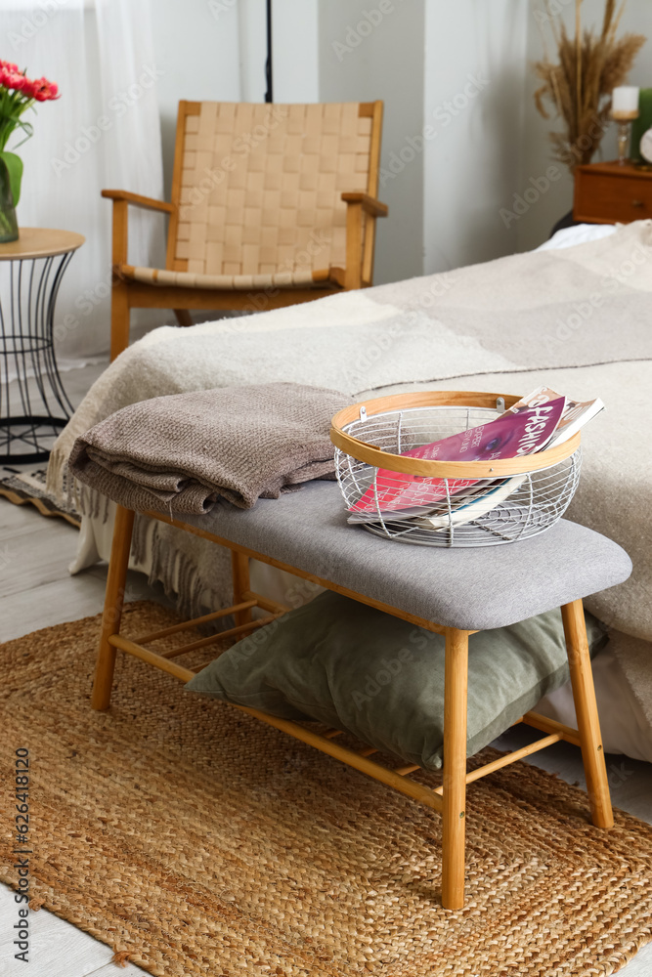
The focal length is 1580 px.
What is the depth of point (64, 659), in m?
2.51
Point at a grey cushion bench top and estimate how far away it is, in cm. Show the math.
Location: (423, 568)
Endpoints: (185, 521), (623, 579)
Apparent span = √((623 - 185)² + (579 - 521)²) = 442 px
Real span ≈ 51.2 cm
Distance = focal length × real span / apparent span = 1580 × 51.2 / 442 = 183.0 cm
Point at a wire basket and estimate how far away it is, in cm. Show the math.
Location: (446, 483)
Endpoints: (336, 449), (571, 498)
Apparent span = √((571 - 336)² + (498 - 449)²) = 240 px
Real span ≈ 29.1 cm
Distance = focal length × real span / apparent span = 1580 × 29.1 / 240 = 191.6 cm
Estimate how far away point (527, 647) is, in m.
2.00
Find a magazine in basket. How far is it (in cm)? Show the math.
Location: (478, 445)
Endpoints: (349, 521), (599, 400)
Apparent span = √((599 - 349)² + (521 - 400)²) = 278 px
Real span ≈ 33.8 cm
Distance = focal length × real span / apparent span = 1580 × 33.8 / 278 = 192.1 cm
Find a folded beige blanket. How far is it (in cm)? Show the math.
Location: (210, 447)
Endpoints: (71, 469), (349, 403)
Apparent span = √((349 - 71)² + (469 - 403)²) = 286 px
Real span ≈ 37.9 cm
Distance = focal length × real span / apparent span = 1580 × 37.9 / 286 = 209.4 cm
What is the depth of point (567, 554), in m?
1.84
